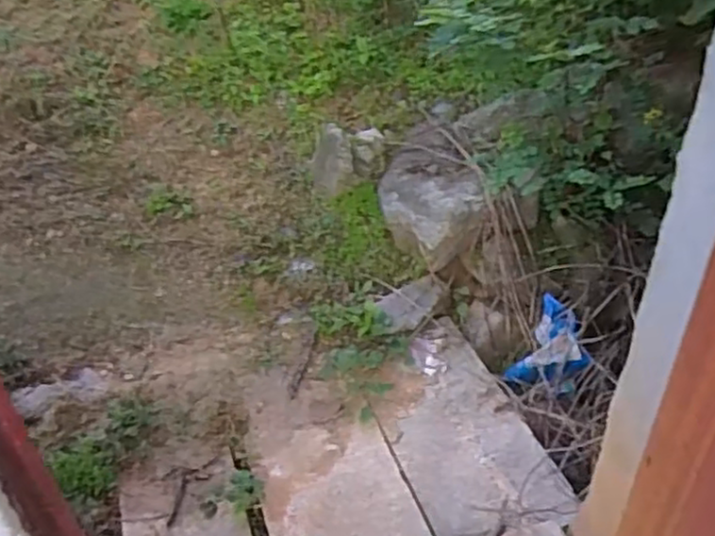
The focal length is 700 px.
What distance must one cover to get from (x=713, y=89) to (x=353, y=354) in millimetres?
1160

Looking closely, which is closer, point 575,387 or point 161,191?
point 575,387

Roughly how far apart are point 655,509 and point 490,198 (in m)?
1.067

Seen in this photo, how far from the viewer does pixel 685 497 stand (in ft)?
2.531

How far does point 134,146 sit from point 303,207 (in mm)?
640

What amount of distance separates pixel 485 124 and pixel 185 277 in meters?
0.965

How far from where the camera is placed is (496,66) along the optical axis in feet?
7.494

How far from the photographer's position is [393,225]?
1.946 meters

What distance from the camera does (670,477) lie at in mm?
806

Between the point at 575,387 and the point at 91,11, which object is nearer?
the point at 575,387

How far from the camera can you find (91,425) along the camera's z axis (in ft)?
5.320

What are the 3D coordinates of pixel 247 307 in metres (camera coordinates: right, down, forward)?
(-0.304, 0.108, 1.931)

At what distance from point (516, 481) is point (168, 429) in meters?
0.797

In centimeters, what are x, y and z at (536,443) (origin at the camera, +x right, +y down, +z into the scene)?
(38.8, 38.1, 151.2)

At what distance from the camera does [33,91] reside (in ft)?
7.768

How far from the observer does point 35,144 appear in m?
2.253

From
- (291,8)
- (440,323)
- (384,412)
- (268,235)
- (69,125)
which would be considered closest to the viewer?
(384,412)

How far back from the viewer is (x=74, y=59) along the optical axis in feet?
8.081

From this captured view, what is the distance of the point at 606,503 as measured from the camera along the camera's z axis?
1.160m

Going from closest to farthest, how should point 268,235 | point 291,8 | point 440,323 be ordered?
point 440,323 < point 268,235 < point 291,8

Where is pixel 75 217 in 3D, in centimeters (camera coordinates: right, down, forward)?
(-86.5, -15.5, 214.2)

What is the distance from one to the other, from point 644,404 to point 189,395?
109.5 cm
